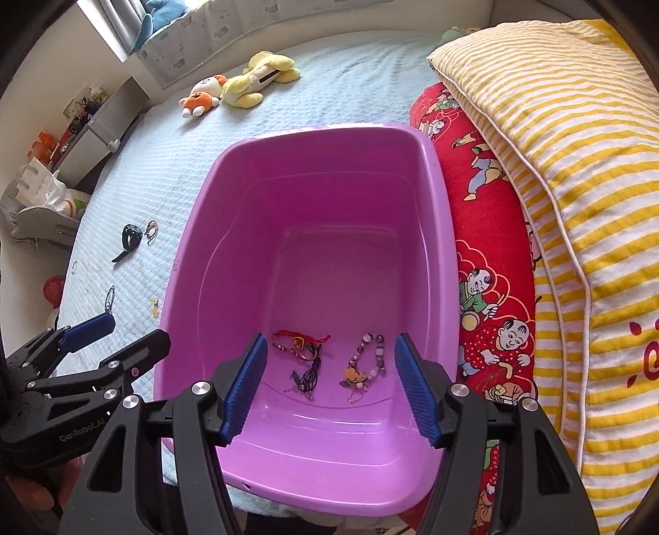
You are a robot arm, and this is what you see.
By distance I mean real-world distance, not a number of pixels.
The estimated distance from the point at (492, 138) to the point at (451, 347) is 16.7 centimetres.
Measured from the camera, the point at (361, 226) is 39.4 centimetres away.
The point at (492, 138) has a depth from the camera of 14.9 centimetres.
